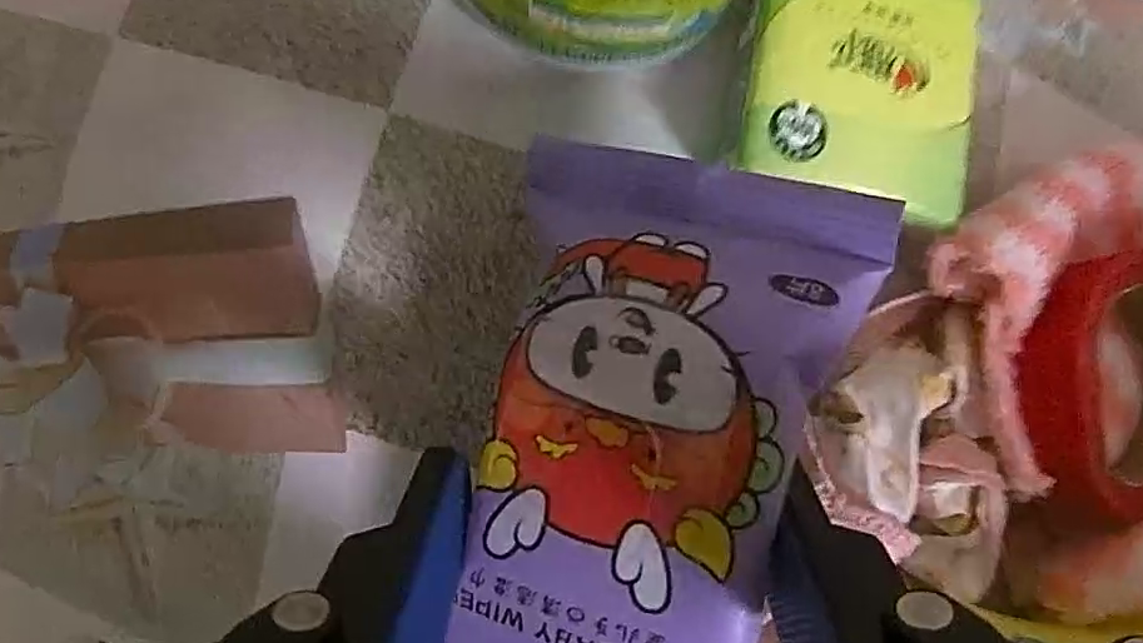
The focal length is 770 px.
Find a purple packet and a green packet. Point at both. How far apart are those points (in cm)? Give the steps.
Purple packet: pixel (700, 300), depth ~ 10.9 cm
Green packet: pixel (859, 80), depth ~ 13.6 cm
Gap across the image ~ 5.3 cm
Depth gap = 13.6 - 10.9 = 2.7 cm
Straight-line distance = sqrt(gap across the image**2 + depth gap**2) = sqrt(5.3**2 + 2.7**2) = 5.9 cm
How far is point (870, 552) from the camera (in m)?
0.089
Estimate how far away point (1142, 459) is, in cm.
13.7
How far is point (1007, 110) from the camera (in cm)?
16.7
